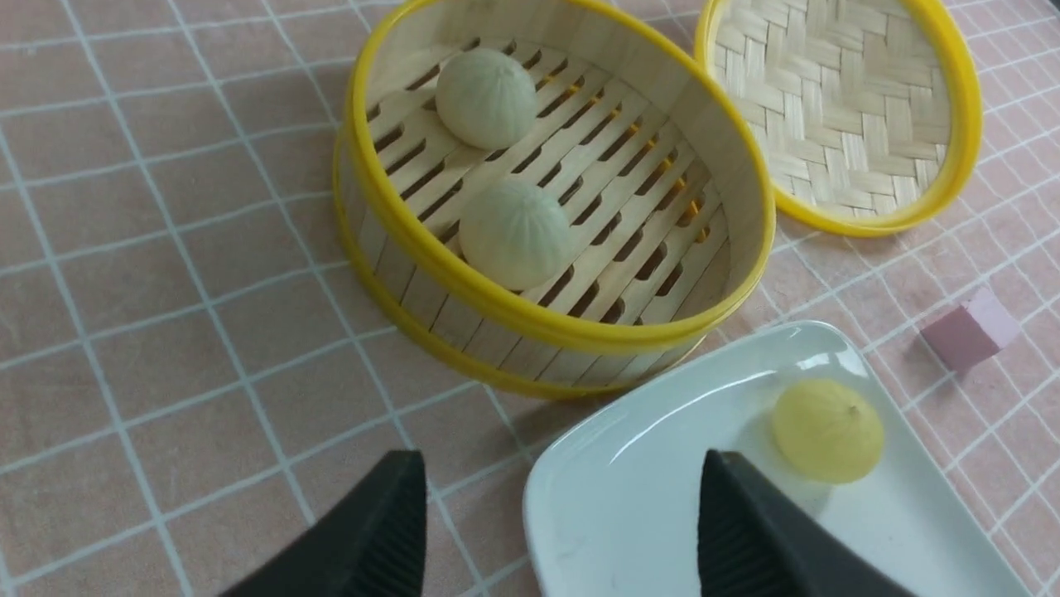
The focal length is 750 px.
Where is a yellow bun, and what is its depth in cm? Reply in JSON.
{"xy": [827, 431], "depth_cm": 36.2}
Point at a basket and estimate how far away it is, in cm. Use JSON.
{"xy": [513, 315], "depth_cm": 29.8}
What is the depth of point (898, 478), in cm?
40.3
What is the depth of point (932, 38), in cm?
53.8
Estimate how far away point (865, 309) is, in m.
0.465
